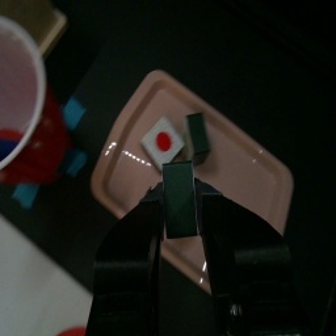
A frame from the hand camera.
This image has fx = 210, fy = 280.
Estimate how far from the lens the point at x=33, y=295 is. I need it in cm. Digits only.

21.4

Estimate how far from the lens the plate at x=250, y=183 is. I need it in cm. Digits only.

26.2

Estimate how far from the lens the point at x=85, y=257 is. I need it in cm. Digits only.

22.6

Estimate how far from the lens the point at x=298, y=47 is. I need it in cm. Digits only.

30.6

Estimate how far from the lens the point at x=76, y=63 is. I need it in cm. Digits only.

27.2

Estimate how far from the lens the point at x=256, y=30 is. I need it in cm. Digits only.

31.2

